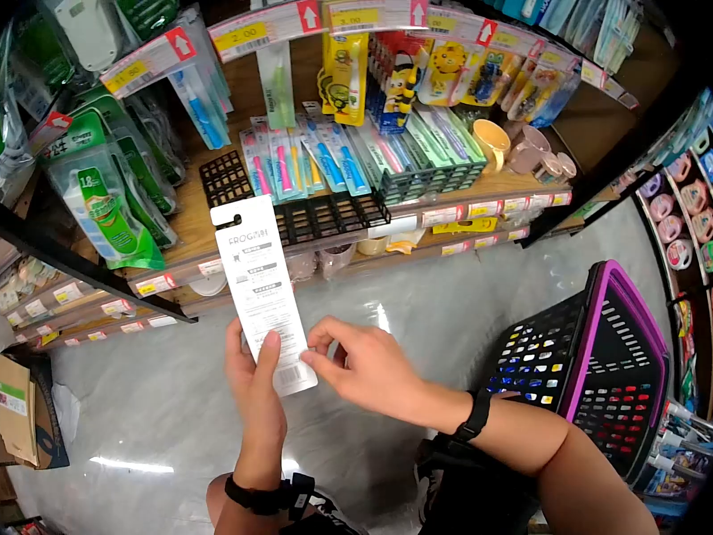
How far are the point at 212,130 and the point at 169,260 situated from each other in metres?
0.247

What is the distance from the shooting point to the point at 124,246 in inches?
12.56

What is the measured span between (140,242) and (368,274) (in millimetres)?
640

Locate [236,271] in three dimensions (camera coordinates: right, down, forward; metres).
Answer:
(-0.122, 0.003, 0.261)

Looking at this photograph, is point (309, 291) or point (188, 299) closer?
point (188, 299)

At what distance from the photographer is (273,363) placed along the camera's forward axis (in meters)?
0.259

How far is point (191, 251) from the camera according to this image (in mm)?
429

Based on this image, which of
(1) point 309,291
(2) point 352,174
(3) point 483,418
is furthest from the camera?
(1) point 309,291

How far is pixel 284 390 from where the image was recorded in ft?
0.981

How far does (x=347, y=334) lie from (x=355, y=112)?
0.331 meters

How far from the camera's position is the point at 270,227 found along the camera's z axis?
0.272m

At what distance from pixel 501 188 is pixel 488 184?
0.039 m

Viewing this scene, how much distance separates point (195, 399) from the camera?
680 mm

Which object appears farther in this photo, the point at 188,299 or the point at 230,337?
the point at 188,299

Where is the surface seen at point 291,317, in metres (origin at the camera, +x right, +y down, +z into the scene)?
(-0.071, 0.055, 0.293)

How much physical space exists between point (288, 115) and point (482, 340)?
840 millimetres

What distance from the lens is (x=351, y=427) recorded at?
0.684 m

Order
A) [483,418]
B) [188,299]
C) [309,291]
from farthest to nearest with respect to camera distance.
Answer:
1. [309,291]
2. [188,299]
3. [483,418]

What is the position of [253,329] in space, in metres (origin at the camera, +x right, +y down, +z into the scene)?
(-0.112, 0.067, 0.278)

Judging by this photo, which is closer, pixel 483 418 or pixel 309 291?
pixel 483 418

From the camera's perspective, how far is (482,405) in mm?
254

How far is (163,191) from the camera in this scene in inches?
15.18

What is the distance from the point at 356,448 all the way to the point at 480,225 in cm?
77.1
